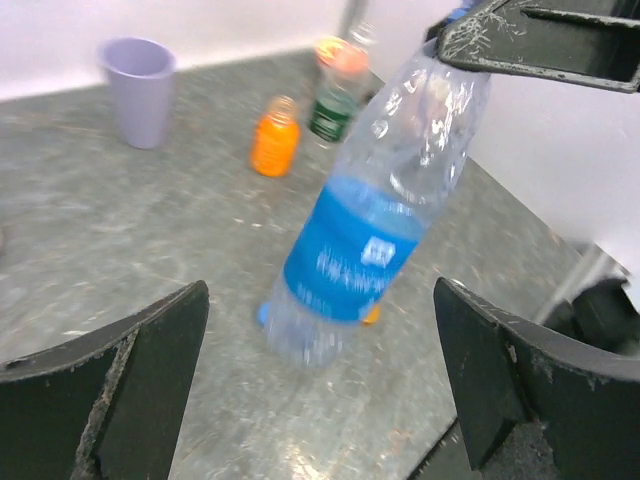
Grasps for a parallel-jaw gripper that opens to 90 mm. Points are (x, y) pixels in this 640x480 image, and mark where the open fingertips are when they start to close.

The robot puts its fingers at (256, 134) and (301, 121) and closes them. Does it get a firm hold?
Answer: Yes

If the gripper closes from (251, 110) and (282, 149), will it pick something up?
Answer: No

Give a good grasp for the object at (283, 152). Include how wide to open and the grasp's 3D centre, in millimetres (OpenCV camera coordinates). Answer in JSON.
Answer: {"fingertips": [[253, 129], [304, 124]], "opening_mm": 82, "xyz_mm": [-66, -164, 561]}

